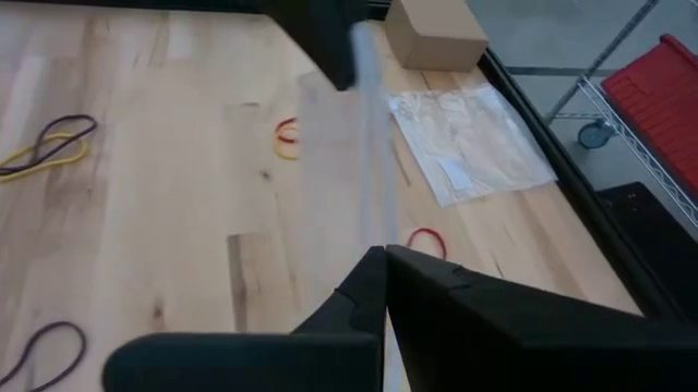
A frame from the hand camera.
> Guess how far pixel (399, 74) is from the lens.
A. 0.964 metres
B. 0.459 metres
B
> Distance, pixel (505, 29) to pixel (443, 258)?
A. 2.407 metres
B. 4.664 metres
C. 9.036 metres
A
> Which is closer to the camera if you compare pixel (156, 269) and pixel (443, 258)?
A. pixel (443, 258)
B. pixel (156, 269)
B
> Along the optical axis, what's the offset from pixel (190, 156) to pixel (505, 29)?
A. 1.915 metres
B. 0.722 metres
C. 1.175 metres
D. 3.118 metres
A
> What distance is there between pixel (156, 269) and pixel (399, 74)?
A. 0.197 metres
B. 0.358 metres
B
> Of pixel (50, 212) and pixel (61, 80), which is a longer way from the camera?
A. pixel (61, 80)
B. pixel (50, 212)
A
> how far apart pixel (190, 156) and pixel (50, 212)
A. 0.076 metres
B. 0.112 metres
B
